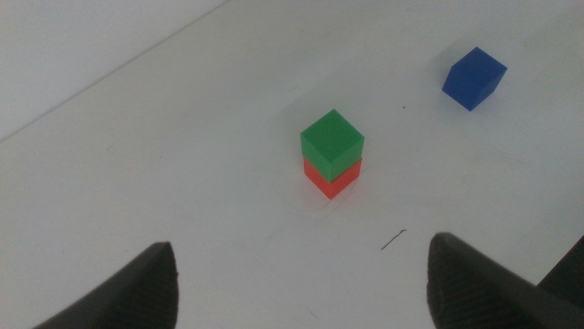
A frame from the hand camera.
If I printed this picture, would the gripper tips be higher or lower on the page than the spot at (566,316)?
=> higher
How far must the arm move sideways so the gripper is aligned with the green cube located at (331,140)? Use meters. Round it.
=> 0.04 right
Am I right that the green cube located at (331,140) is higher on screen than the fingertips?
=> yes
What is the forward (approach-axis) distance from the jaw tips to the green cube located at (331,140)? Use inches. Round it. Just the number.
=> 12
